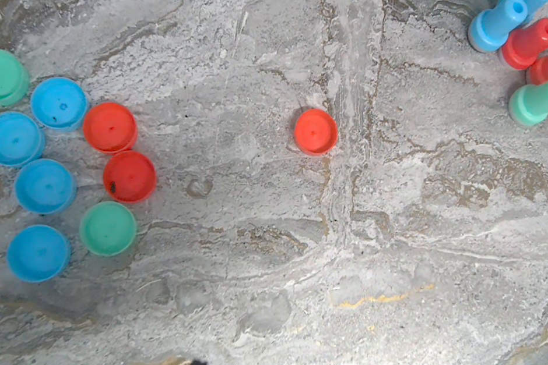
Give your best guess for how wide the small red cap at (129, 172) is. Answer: 2.7 cm
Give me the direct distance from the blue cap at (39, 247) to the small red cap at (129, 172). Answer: 5.4 cm
